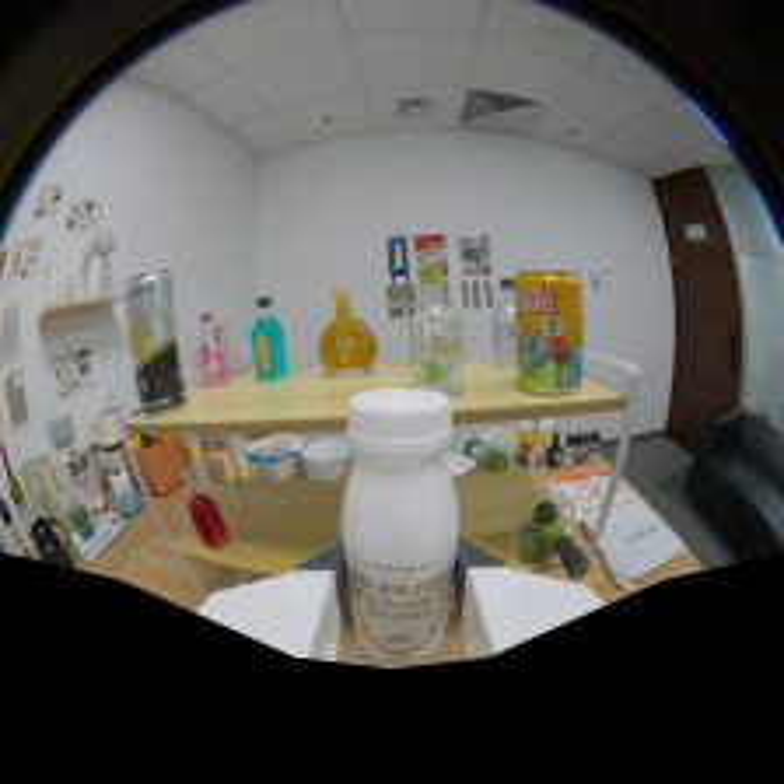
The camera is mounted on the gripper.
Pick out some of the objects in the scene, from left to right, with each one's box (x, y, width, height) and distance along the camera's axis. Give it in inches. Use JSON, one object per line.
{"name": "black silver can", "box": [126, 270, 60, 143], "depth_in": 8.7}
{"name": "orange container", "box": [133, 434, 56, 63], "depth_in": 24.9}
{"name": "red bottle", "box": [182, 466, 49, 84], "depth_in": 10.6}
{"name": "pink glass bottle", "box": [200, 312, 31, 76], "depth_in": 13.3}
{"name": "clear glass bottle", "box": [252, 298, 35, 84], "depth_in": 12.7}
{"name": "clear glass bottle", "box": [318, 290, 60, 84], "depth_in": 12.7}
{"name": "clear glass bottle", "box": [410, 266, 56, 133], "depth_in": 8.2}
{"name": "clear glass bottle", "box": [494, 280, 24, 88], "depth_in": 11.7}
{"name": "yellow drink can", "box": [514, 270, 70, 126], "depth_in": 7.3}

